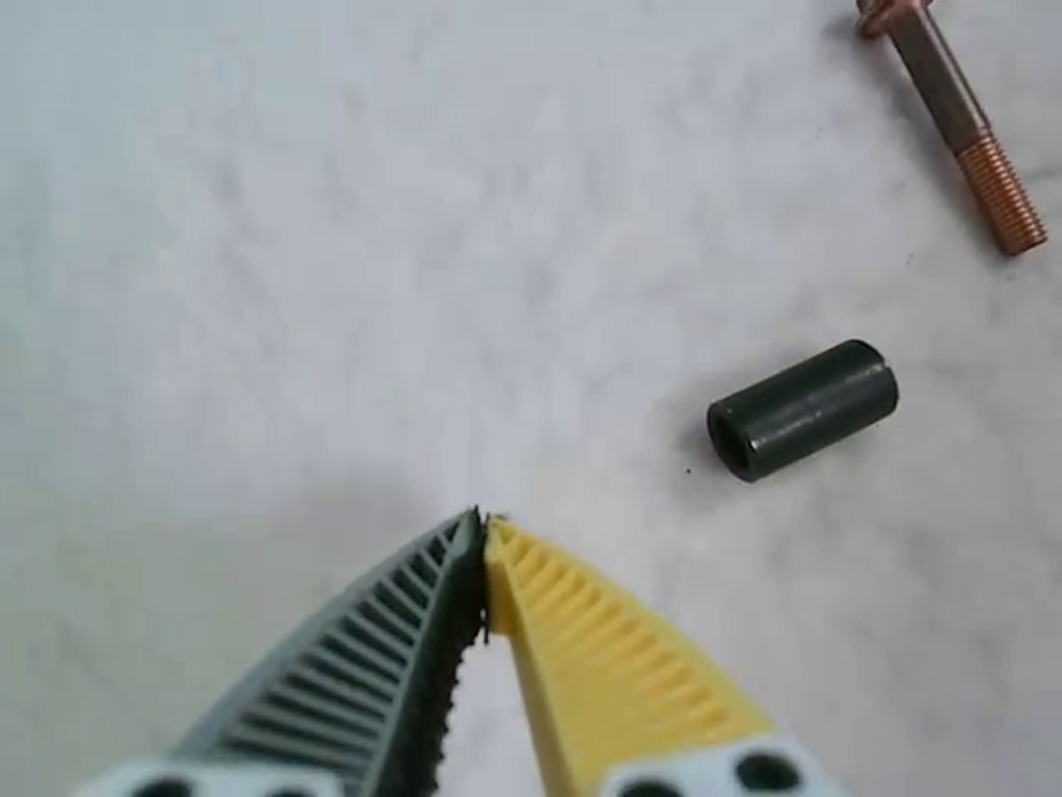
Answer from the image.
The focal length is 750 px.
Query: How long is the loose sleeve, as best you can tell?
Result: 39 millimeters
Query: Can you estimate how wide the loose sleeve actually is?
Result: 18 millimeters
